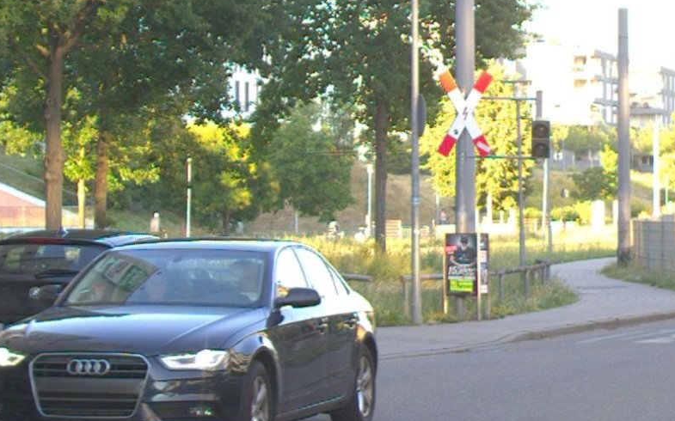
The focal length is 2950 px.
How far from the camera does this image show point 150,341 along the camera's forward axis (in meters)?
18.7

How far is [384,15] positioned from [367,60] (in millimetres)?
1209

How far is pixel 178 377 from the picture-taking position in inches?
735

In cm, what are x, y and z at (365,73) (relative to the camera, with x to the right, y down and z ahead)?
(57, -287, 6198)

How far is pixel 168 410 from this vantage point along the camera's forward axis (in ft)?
61.6

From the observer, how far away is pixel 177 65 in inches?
2059

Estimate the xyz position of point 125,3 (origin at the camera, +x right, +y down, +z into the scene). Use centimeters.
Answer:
(-358, -347, 4977)

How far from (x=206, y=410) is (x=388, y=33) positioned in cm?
4417

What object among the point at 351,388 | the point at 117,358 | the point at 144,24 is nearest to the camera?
the point at 117,358

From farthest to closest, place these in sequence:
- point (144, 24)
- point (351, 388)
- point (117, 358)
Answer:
point (144, 24), point (351, 388), point (117, 358)

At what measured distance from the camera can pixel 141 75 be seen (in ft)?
174

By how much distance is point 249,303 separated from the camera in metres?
19.1

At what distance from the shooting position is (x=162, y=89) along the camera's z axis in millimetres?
53228

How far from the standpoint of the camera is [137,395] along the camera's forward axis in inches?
747

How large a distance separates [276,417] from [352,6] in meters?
45.8

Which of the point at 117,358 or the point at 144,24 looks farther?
the point at 144,24

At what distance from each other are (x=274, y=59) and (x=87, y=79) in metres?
10.4

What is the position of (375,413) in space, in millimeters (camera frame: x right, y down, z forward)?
(278, 1505, 21902)

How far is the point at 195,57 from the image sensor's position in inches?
2062

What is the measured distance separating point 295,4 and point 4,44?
10784 millimetres

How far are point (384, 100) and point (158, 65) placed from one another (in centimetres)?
1201
